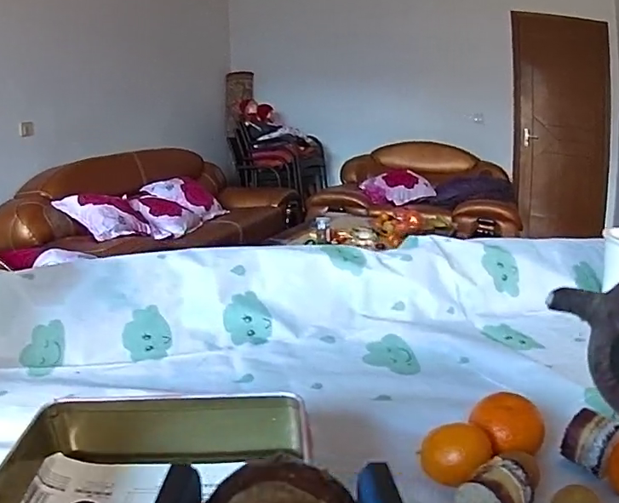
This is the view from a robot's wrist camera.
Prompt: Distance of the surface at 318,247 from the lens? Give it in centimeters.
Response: Approximately 53.7cm

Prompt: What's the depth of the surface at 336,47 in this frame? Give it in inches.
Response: Approximately 176.9in

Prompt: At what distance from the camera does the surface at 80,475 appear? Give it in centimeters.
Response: Approximately 25.6cm

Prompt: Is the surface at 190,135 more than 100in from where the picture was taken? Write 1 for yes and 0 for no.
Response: 1

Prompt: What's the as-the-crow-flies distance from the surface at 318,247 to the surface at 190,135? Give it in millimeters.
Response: Approximately 3929mm

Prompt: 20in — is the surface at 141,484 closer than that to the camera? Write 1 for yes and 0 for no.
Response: 1

